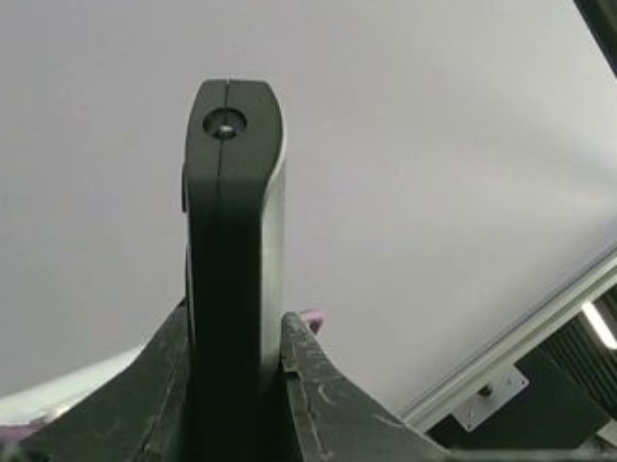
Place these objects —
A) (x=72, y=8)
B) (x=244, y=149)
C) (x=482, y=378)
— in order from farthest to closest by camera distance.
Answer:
(x=482, y=378) → (x=72, y=8) → (x=244, y=149)

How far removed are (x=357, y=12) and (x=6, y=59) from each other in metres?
0.41

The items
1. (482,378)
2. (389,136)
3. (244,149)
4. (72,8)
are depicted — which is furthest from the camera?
(482,378)

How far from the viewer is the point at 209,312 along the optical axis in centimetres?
9.6

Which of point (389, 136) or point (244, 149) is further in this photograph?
point (389, 136)

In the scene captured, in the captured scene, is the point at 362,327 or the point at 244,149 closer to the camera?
the point at 244,149

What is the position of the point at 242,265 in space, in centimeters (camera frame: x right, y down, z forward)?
(-0.9, 0.4, 9.3)

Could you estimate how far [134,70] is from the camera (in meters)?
0.82

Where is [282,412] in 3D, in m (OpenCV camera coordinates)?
(-0.004, 0.026, 0.104)

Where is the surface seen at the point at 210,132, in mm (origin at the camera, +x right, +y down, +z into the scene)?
(-13, -13, 98)

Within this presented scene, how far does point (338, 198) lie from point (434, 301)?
184 millimetres

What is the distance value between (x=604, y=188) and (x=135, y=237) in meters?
0.60

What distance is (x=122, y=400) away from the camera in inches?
3.62

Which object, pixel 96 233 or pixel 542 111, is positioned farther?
pixel 542 111

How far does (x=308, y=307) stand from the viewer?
90.8cm

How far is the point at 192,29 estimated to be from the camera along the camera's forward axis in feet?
2.72

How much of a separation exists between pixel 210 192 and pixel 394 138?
0.82 metres

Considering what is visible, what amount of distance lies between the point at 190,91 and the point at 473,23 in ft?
1.15

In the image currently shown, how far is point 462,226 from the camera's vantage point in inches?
36.90

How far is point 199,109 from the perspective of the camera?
0.10m

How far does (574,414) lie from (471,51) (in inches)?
20.22

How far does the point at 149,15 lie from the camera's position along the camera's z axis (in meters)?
0.82

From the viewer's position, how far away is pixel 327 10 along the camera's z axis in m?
0.86
